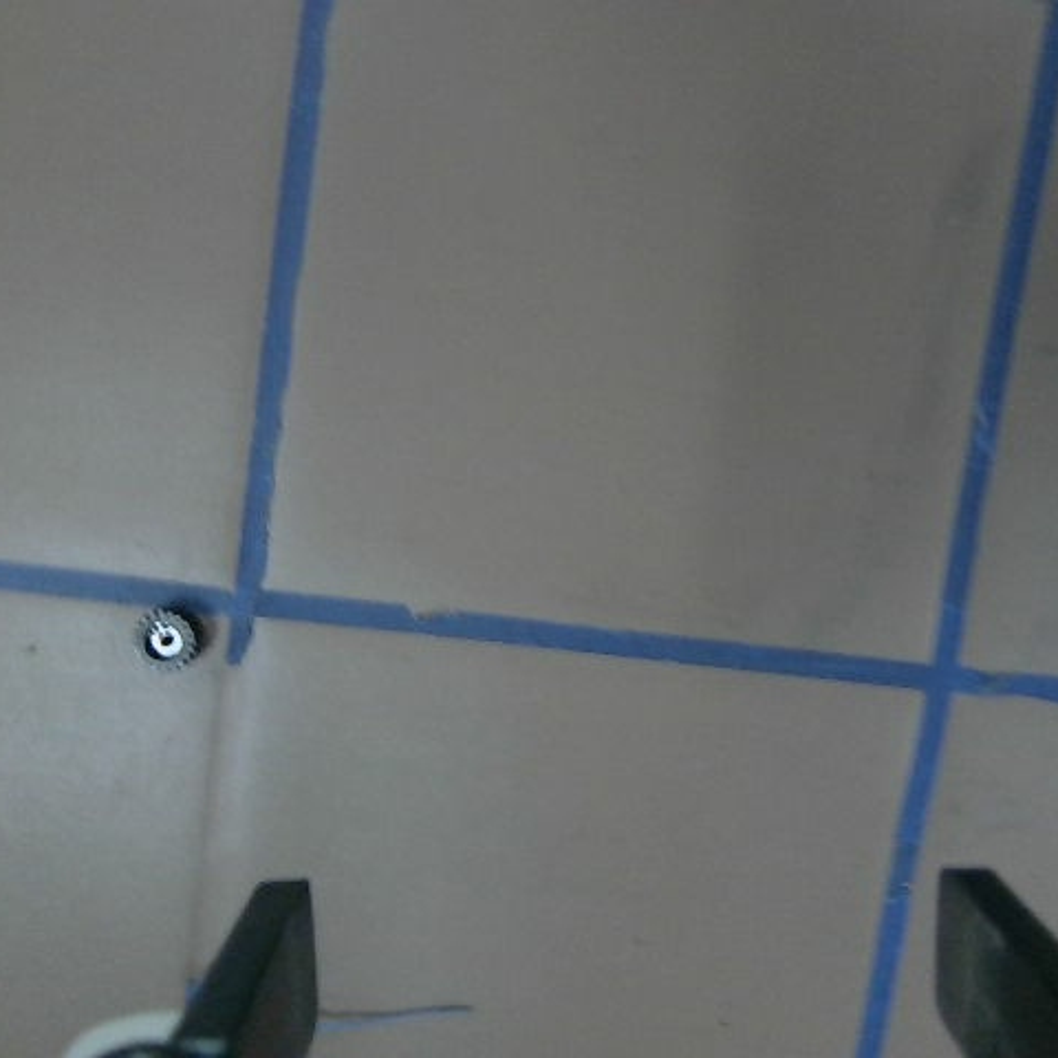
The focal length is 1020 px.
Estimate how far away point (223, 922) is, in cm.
36.5
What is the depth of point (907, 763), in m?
0.37
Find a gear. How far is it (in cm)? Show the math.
Position in the image: (168, 633)
Edges: (137, 639), (199, 639)
Span in the image = 199 - 137 = 62 px
Actual span ≈ 2.1 cm
Depth = focal length * actual span / span in the image = 1020 * 2.1 / 62 = 34.5 cm
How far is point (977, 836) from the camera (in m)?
0.38
